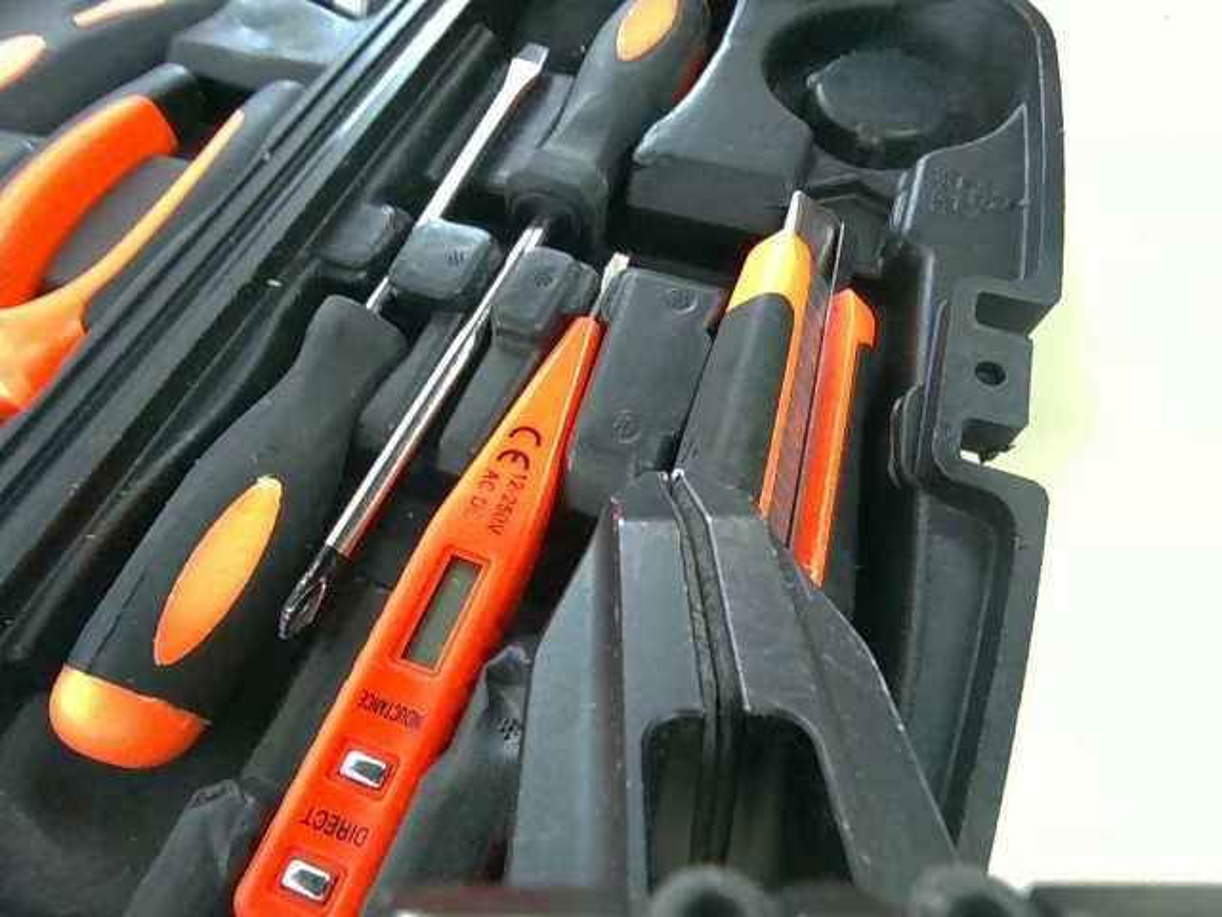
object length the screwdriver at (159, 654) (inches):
3.3
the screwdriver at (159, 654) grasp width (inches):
0.9
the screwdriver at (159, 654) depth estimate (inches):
4.3
